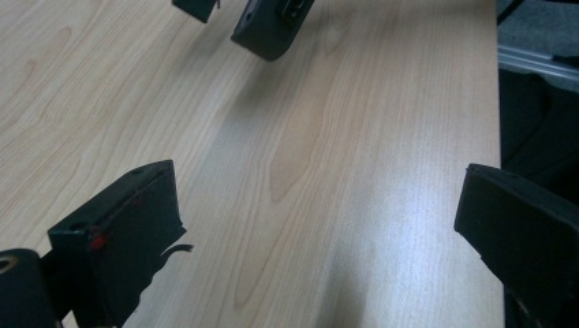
As far as I can tell, pixel (538, 253) is 7 cm from the camera.
The distance from the camera to pixel (58, 187) comes out to 18 cm.
Measured from the camera, pixel (333, 129) sits behind pixel (261, 26) by 7 cm.
Measured from the camera, pixel (439, 141) is 19 cm away.
In the real scene, pixel (333, 129) and pixel (538, 253) are separated by 14 cm, point to point.
The range from the camera to pixel (459, 313) is 15 cm.
